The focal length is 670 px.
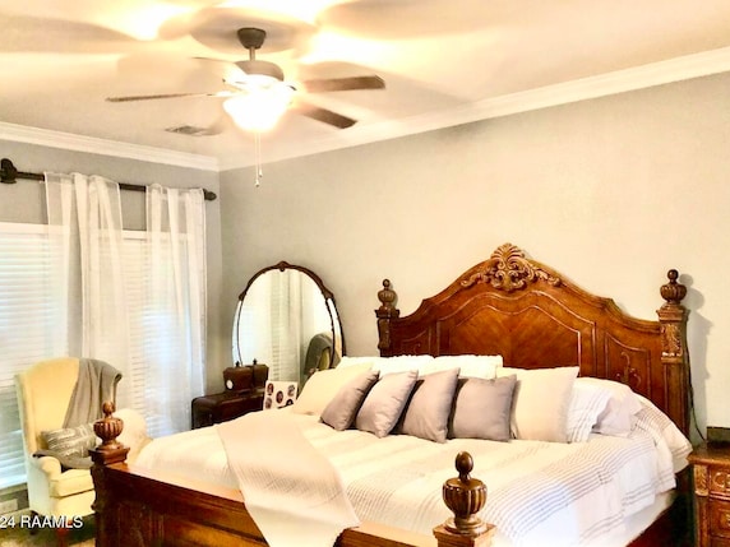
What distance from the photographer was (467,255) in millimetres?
4182

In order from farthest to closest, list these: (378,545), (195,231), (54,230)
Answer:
(195,231)
(54,230)
(378,545)

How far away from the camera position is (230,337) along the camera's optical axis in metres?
5.57

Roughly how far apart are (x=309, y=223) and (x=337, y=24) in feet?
7.75

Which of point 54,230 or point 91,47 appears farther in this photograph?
point 54,230

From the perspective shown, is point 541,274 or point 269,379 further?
point 269,379

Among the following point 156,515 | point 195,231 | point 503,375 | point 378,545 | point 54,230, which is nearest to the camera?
point 378,545

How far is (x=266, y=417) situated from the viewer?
12.0 feet

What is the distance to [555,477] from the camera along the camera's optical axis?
248 centimetres

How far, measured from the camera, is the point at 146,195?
5.09 metres

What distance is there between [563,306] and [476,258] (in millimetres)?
646

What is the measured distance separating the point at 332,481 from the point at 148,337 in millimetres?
2918

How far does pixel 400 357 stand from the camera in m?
4.04

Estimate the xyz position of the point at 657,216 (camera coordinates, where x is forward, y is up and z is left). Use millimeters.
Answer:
(3464, 297, -1516)

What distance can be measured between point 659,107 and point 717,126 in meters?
0.31

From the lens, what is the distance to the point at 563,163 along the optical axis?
3.79 metres

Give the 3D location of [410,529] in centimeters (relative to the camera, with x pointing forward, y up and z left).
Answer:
(226, -86, -15)

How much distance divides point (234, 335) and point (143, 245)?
1.02m

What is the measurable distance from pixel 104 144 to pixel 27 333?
1.41 meters

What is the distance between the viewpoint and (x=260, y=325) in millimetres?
5267

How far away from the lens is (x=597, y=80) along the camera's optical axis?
359cm

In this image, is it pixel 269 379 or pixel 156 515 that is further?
pixel 269 379

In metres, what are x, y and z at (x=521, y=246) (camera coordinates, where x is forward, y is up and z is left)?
(3.94, 0.16, -0.92)
